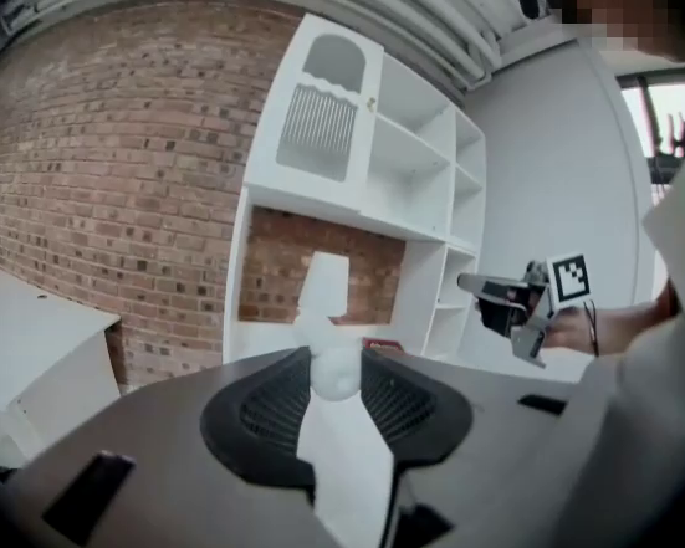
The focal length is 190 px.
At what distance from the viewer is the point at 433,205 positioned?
72.9cm

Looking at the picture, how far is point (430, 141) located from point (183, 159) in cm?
109.2

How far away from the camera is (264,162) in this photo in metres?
0.36

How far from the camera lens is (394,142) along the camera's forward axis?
0.59 meters

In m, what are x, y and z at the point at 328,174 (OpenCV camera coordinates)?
(-0.034, -0.252, 0.434)

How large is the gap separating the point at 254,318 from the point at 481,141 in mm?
1458

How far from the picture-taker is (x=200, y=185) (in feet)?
1.84

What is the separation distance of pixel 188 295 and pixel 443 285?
1.21 m

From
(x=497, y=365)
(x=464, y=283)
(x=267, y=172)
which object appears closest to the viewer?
(x=464, y=283)

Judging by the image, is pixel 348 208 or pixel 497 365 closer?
pixel 348 208

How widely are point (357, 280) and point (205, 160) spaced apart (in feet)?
2.75

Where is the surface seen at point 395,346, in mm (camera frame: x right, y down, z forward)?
(242, 330, 821)

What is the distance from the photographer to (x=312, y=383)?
0.11 metres

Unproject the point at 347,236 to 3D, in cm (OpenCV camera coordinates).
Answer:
(2.3, -17.1, 84.4)

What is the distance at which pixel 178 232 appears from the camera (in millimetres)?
563

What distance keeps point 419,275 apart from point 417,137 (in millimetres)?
560

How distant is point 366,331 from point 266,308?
46.6 cm

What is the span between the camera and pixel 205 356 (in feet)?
2.24

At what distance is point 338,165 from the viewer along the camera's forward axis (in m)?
0.44

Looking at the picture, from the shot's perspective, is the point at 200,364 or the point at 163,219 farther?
the point at 200,364

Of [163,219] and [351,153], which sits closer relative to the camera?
[351,153]

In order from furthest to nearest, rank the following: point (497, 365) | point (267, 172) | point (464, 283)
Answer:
point (497, 365) → point (267, 172) → point (464, 283)

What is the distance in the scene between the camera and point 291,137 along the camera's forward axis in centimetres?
37.9
